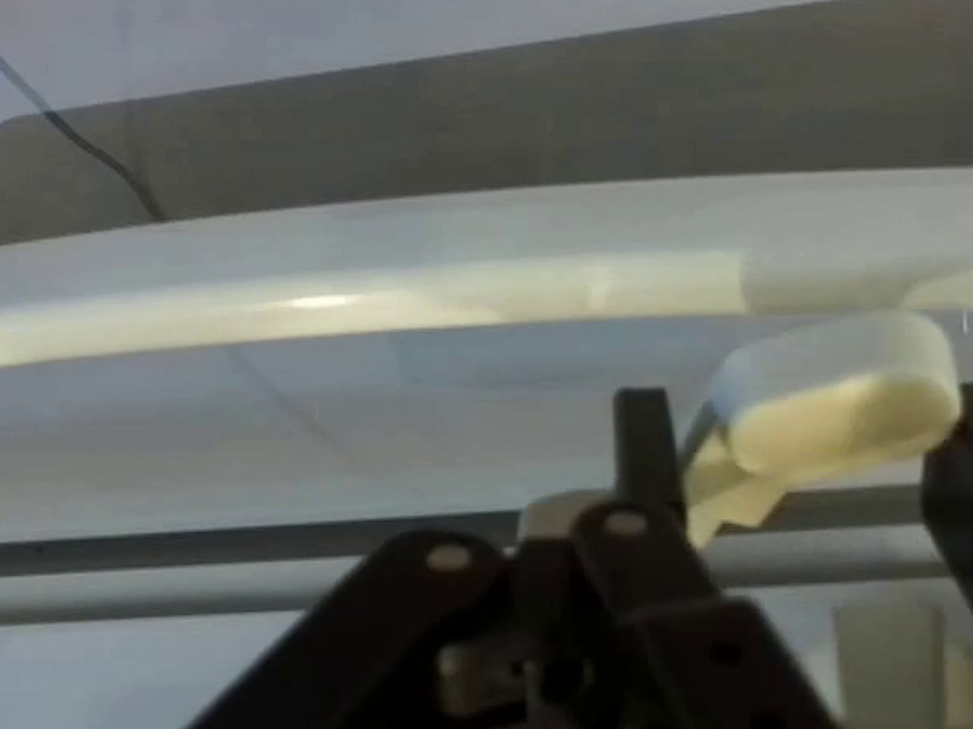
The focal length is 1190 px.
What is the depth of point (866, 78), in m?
0.369
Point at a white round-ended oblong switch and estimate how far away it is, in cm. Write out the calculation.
Location: (840, 392)
Edge pixels: (775, 338), (835, 477)
Size in the image = √((835 - 775)² + (477 - 338)²) = 151 px
Real size ≈ 2.1 cm
Depth = focal length × real size / size in the image = 1190 × 2.1 / 151 = 16.5 cm
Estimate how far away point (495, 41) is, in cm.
46.2
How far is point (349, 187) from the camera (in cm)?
37.2
